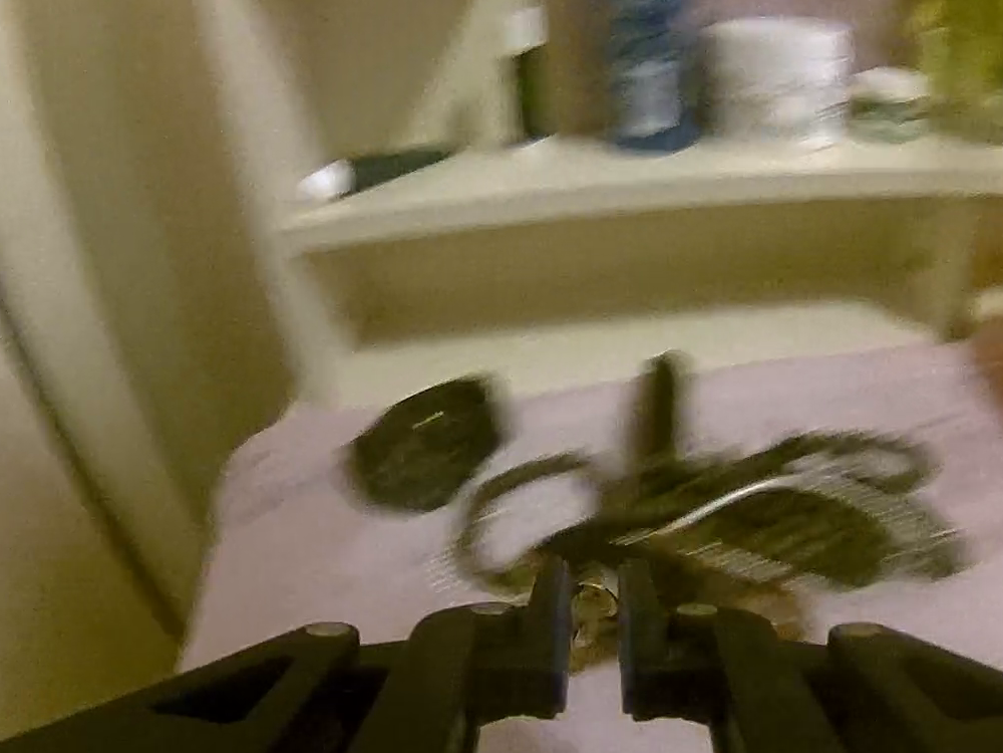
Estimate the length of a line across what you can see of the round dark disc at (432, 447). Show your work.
Actual span ≈ 6.8 cm
Edges: (352, 486), (502, 415)
Apparent span = √((502 − 352)² + (486 − 415)²) = 166 px
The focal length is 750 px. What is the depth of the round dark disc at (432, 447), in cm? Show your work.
Distance from the camera = focal length × actual span / apparent span = 750 × 6.8 / 166 = 30.7 cm
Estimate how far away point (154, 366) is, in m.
0.43
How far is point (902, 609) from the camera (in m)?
0.23
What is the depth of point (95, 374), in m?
0.38
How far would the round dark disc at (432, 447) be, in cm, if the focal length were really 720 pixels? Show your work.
Distance from the camera = focal length × actual span / apparent span = 720 × 6.8 / 166 = 29.5 cm
